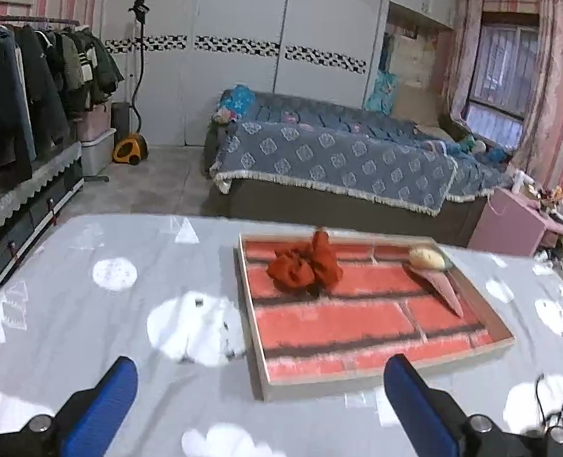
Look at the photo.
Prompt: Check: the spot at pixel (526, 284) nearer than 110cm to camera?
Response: yep

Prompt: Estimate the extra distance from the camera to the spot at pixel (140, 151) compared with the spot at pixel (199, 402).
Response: Estimated 261.6cm.

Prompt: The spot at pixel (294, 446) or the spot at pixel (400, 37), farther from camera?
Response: The farther one is the spot at pixel (400, 37).

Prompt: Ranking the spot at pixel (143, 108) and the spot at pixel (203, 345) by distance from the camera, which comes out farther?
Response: The spot at pixel (143, 108) is further.

